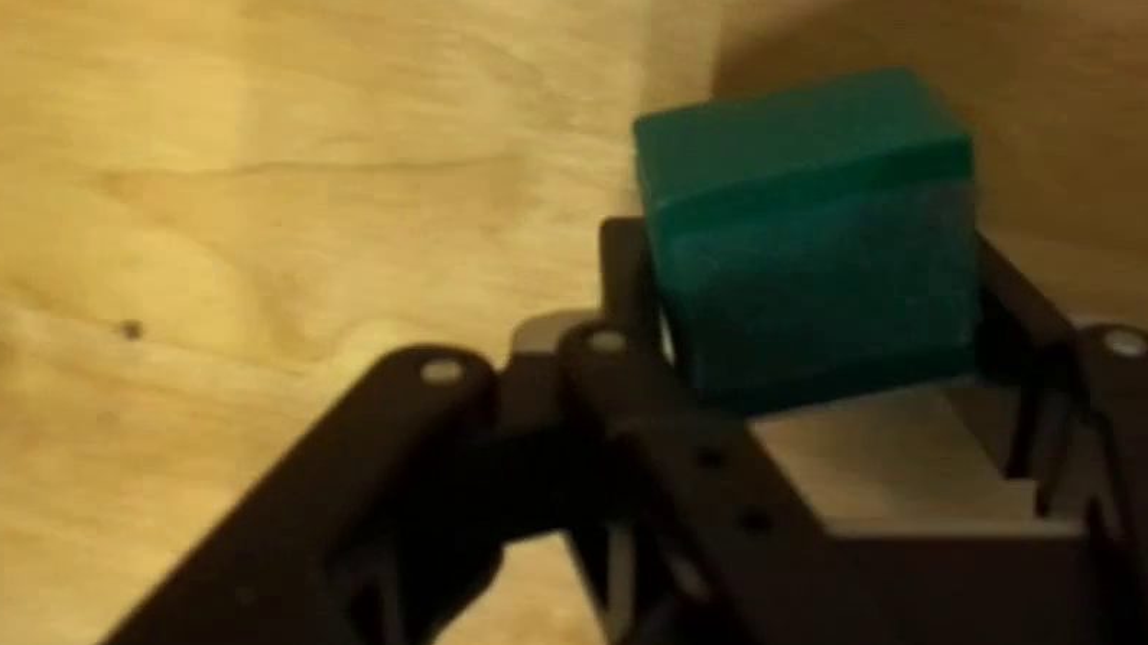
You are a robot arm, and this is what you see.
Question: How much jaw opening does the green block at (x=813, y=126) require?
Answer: 4.3 cm.

